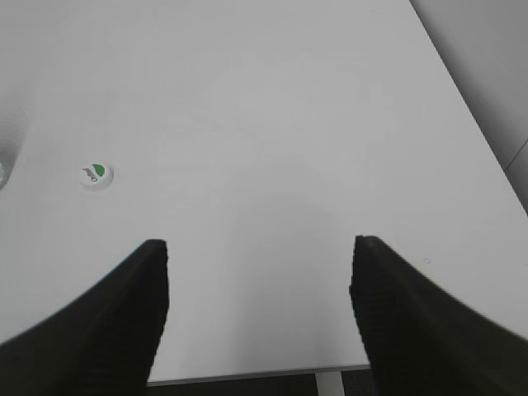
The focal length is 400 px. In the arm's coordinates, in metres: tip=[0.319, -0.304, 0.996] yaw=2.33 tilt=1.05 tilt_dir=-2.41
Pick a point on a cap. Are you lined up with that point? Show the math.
Cap: at (97, 174)
Going straight down, the gripper lands at: (241, 392)
Error right in the image ~ -0.147 m
Error up in the image ~ 0.198 m
Image right, in the arm's axes = (cos(yaw), sin(yaw)) = (cos(2.33), sin(2.33)) = (-0.688, 0.725)
Image up, in the arm's axes = (-sin(yaw), cos(yaw)) = (-0.725, -0.688)
Move = error right * image right + error up * image up = -0.147 * (-0.688, 0.725) + 0.198 * (-0.725, -0.688) = (-0.042, -0.243) m
Goal = tip + move = (0.319, -0.304) + (-0.042, -0.243) = (0.277, -0.547) m
Distance to move = sqrt((-0.042)**2 + (-0.243)**2) = 0.247 m
Lined up (within 0.02 m)? 0.247 >= 0.02, so no
